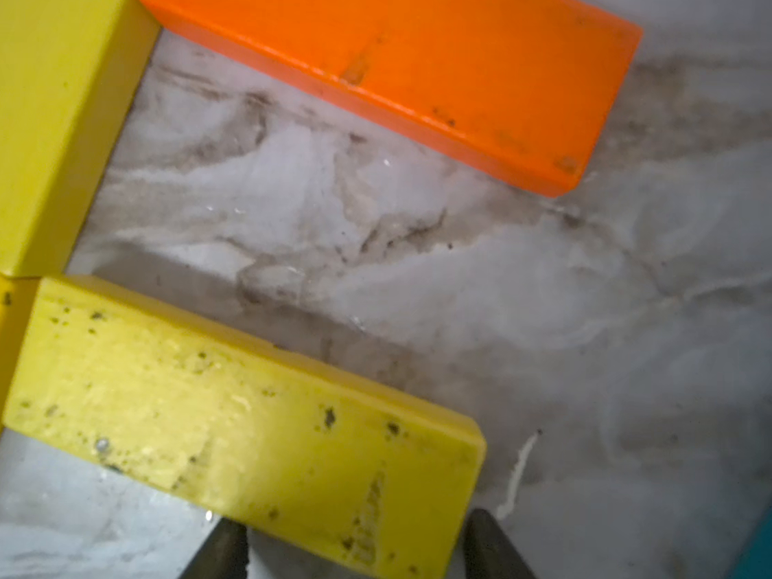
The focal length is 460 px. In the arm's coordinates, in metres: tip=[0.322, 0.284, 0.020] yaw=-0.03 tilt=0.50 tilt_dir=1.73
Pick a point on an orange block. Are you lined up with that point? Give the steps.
Orange block: pixel (390, 25)
Where the gripper would land: (359, 539)
Error right in the image ≈ 0.007 m
Error up in the image ≈ 0.093 m
Image right, in the arm's axes = (cos(yaw), sin(yaw)) = (cos(-0.03), sin(-0.03)) = (1.000, -0.030)
Image up, in the arm's axes = (-sin(yaw), cos(yaw)) = (0.030, 1.000)
Move = error right × image right + error up × image up = 0.007 × (1.000, -0.030) + 0.093 × (0.030, 1.000) = (0.010, 0.093) m
Target = tip + move = (0.322, 0.284) + (0.010, 0.093) = (0.332, 0.377) m
Length of the move = √(0.010² + 0.093²) = 0.094 m
Lined up (within 0.02 m)? 0.094 ≥ 0.02, so no
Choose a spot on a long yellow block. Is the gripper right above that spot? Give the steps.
Long yellow block: pixel (239, 425)
Where the gripper would land: (359, 539)
Error right in the image ≈ -0.020 m
Error up in the image ≈ 0.024 m
Image right, in the arm's axes = (cos(yaw), sin(yaw)) = (cos(-0.03), sin(-0.03)) = (1.000, -0.030)
Image up, in the arm's axes = (-sin(yaw), cos(yaw)) = (0.030, 1.000)
Move = error right × image right + error up × image up = -0.020 × (1.000, -0.030) + 0.024 × (0.030, 1.000) = (-0.019, 0.025) m
Target = tip + move = (0.322, 0.284) + (-0.019, 0.025) = (0.303, 0.309) m
Length of the move = √((-0.019)² + 0.025²) = 0.031 m
Lined up (within 0.02 m)? 0.031 ≥ 0.02, so no
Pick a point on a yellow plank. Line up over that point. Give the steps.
Yellow plank: pixel (57, 30)
Where the gripper would land: (359, 539)
Error right in the image ≈ -0.057 m
Error up in the image ≈ 0.093 m
Image right, in the arm's axes = (cos(yaw), sin(yaw)) = (cos(-0.03), sin(-0.03)) = (1.000, -0.030)
Image up, in the arm's axes = (-sin(yaw), cos(yaw)) = (0.030, 1.000)
Move = error right × image right + error up × image up = -0.057 × (1.000, -0.030) + 0.093 × (0.030, 1.000) = (-0.054, 0.095) m
Target = tip + move = (0.322, 0.284) + (-0.054, 0.095) = (0.268, 0.379) m
Length of the move = √((-0.054)² + 0.095²) = 0.109 m
Lined up to begin with (within 0.02 m)? 0.109 ≥ 0.02, so no
